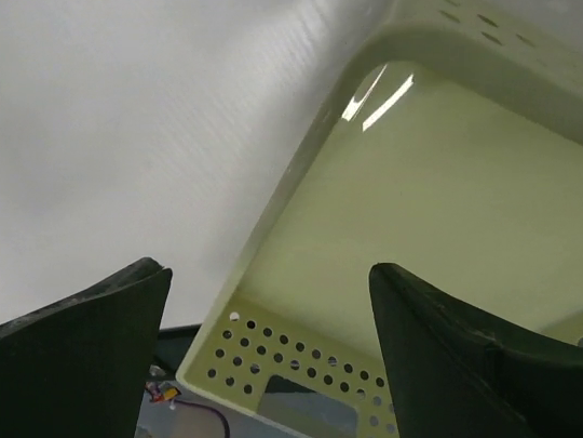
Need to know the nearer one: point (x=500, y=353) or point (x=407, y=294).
point (x=500, y=353)

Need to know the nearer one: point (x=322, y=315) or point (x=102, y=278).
point (x=322, y=315)

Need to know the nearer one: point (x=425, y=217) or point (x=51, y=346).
point (x=51, y=346)

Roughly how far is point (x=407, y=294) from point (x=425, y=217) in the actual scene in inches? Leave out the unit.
5.2

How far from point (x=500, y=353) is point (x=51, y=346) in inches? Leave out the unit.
3.0

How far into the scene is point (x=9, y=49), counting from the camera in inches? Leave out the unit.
8.4

